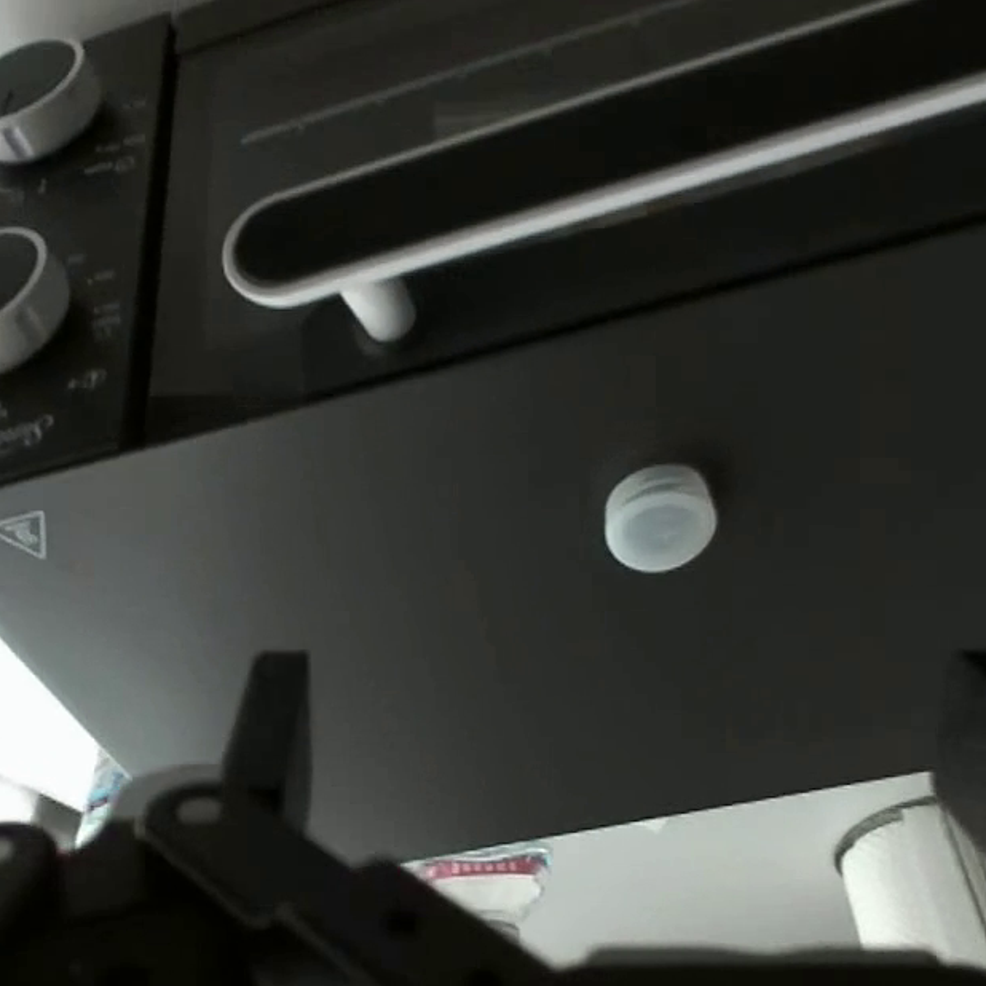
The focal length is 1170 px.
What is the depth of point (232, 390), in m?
0.275
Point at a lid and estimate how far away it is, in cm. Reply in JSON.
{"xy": [662, 520], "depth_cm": 27.6}
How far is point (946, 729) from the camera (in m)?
0.159
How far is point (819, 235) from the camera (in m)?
0.244
